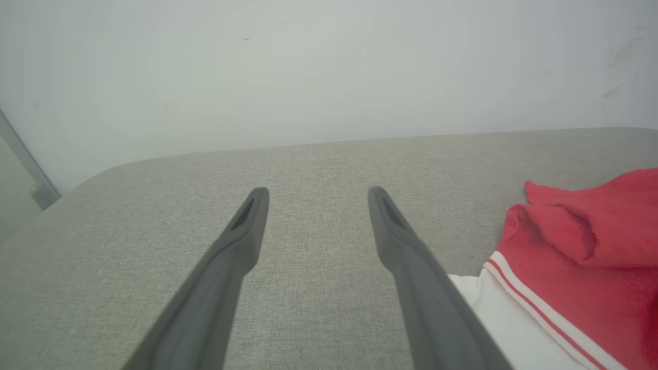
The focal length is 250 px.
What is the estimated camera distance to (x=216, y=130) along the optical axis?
58.7 centimetres

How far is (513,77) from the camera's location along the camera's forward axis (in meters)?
0.552

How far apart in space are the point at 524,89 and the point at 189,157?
0.728 m

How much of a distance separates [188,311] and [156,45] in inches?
23.82

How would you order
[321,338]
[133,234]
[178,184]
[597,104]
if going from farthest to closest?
[597,104], [178,184], [133,234], [321,338]

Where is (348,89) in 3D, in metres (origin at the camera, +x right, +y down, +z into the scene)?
(0.047, -0.194, 0.552)

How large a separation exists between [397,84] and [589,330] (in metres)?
0.502

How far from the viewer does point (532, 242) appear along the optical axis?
0.207 m

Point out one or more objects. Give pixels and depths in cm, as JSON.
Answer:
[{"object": "pale wall", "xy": [329, 67], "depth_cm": 52.6}]

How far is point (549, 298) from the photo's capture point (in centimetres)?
17.2

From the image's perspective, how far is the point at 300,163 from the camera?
0.373 m

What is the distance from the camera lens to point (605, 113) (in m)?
0.603

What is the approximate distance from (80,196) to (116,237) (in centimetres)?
16.5

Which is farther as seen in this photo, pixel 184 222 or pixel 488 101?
pixel 488 101

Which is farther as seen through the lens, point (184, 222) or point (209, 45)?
point (209, 45)

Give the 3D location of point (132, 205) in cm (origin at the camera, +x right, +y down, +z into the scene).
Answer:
(-24.3, 3.5, 31.0)

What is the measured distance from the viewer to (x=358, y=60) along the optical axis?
521 millimetres

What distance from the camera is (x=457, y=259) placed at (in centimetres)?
21.2
